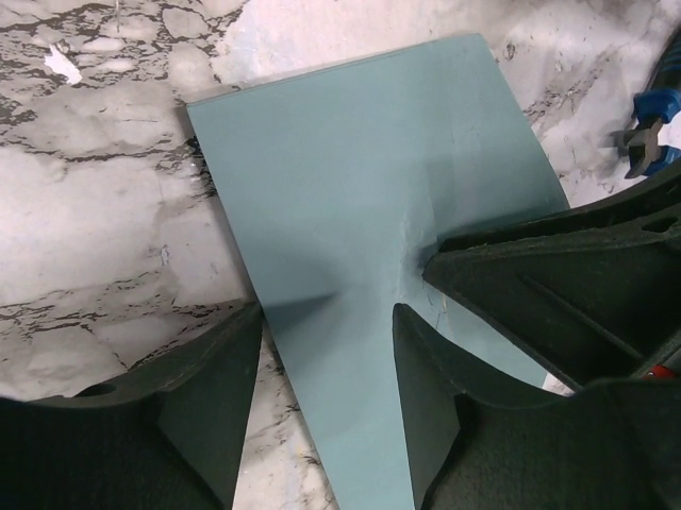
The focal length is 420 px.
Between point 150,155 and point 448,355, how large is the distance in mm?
102

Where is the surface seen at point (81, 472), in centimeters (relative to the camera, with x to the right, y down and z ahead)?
(-3.4, 2.8, 5.3)

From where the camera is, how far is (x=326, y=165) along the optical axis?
6.12 inches

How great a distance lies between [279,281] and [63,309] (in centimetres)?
6.7

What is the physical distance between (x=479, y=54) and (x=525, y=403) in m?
0.171

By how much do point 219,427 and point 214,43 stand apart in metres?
0.112

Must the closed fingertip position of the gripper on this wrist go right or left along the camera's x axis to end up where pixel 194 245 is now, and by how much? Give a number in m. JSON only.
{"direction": "left", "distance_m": 0.043}

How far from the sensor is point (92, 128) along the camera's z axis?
11.5 centimetres

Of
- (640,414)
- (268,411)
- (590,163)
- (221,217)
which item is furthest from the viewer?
(590,163)

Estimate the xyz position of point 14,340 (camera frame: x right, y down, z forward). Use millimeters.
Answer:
(-92, 22, 115)

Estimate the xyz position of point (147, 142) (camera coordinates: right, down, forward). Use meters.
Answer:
(-0.059, -0.035, 0.123)

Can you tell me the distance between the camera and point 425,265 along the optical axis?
19.1 centimetres

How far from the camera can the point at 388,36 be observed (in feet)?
0.529

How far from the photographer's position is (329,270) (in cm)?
16.5

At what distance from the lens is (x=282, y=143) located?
145 millimetres

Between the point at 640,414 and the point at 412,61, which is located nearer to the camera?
the point at 640,414

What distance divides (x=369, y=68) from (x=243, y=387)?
0.123 m

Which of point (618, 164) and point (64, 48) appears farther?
point (618, 164)

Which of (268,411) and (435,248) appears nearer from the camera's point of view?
(268,411)

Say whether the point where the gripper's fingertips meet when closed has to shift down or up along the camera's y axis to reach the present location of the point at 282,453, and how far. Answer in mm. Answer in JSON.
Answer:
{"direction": "down", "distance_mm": 62}

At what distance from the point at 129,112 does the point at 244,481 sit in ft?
0.463

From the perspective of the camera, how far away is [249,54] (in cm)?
13.4

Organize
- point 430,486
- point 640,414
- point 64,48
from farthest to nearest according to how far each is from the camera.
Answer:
point 64,48
point 430,486
point 640,414

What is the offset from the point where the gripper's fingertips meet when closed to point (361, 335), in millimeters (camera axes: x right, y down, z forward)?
(14, 13, 30)

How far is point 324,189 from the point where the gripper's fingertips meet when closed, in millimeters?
46

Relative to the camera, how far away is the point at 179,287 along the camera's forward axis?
13.7 centimetres

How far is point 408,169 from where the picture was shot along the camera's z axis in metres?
0.176
